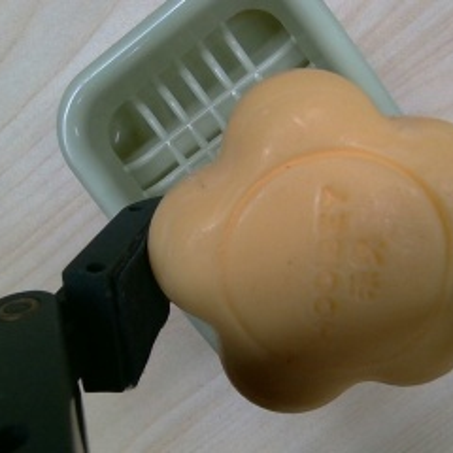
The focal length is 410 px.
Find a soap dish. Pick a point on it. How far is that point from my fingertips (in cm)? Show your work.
Where the fingertips would meet: at (316, 234), depth ≈ 11.2 cm
Soap dish: at (148, 104), depth ≈ 12.8 cm
Ahead = object depth − fingertip depth = 12.8 − 11.2 = 1.6 cm
Right of the fingertips ≈ -5.1 cm
Down from the fingertips ≈ -4.0 cm
Total distance = √(ahead² + right² + down²) = √(1.6² + (-5.1)² + (-4.0)²) = 6.7 cm
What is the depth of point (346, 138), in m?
0.069
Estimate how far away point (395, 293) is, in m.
0.071
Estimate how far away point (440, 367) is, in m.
0.081
